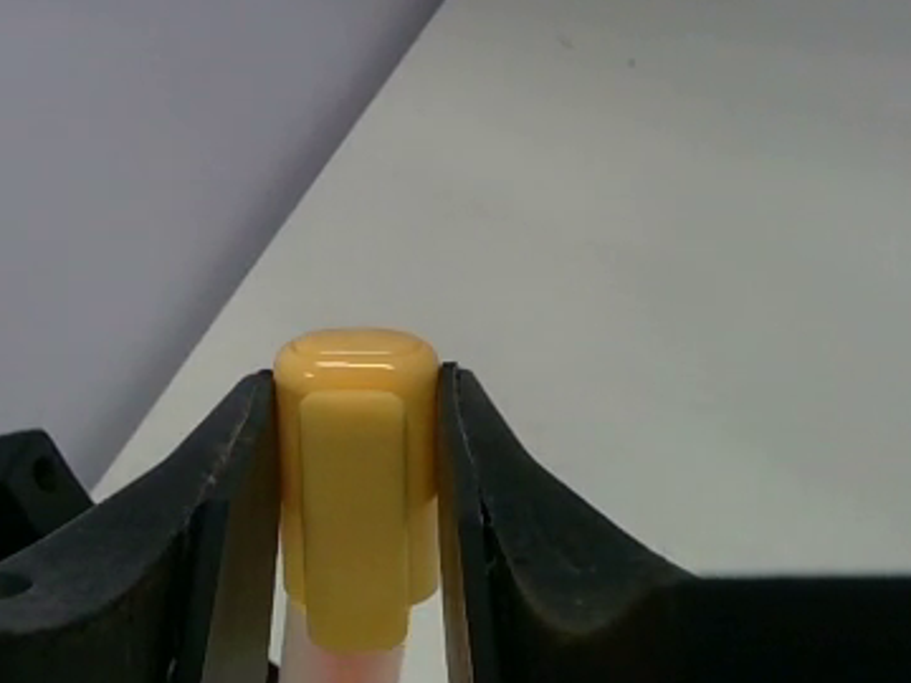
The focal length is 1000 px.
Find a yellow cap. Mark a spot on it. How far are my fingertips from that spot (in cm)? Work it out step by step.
Where the fingertips would meet: pixel (362, 397), depth ~ 14.9 cm
Yellow cap: pixel (355, 388), depth ~ 13.1 cm
Ahead = object depth - fingertip depth = 13.1 - 14.9 = -1.8 cm
Right of the fingertips ~ 0.0 cm
Down from the fingertips ~ -0.3 cm
Total distance = sqrt(ahead**2 + right**2 + down**2) = sqrt((-1.8)**2 + 0.0**2 + (-0.3)**2) = 1.8 cm
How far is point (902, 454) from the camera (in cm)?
40.8
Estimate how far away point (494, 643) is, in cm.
6.2
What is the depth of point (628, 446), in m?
0.475
